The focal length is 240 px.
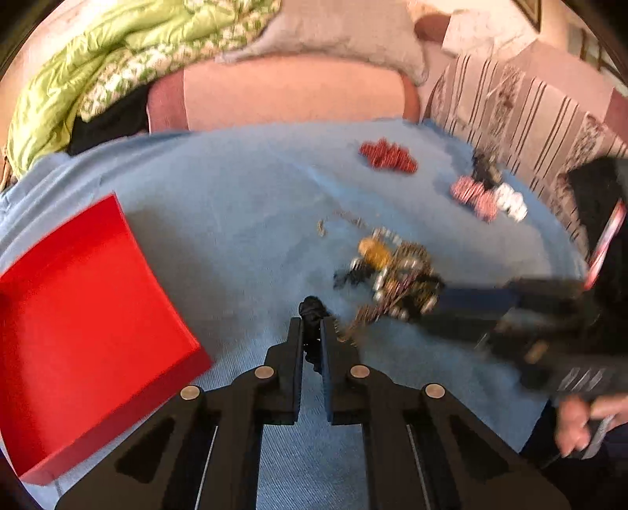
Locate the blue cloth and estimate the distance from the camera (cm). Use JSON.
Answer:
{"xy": [236, 196], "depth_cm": 27.2}

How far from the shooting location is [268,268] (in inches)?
8.20

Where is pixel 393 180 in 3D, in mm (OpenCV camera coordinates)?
(127, -128, 347)

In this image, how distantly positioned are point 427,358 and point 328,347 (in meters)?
0.111

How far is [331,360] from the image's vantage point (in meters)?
0.086

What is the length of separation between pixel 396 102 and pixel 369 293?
687 mm

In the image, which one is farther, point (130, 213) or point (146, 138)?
point (146, 138)

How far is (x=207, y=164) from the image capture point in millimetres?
325

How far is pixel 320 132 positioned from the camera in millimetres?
462

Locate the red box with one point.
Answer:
[79,314]

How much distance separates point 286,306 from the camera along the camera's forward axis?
184 millimetres

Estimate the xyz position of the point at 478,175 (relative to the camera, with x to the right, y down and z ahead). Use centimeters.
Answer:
(34.9, -18.2, 39.6)

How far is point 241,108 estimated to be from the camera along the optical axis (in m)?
0.463

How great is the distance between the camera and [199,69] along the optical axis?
375mm

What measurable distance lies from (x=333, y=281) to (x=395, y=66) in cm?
76.2

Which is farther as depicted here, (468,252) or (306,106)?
(306,106)

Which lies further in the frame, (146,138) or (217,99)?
(217,99)

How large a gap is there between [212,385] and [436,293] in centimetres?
19.6

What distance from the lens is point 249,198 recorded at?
0.892 ft
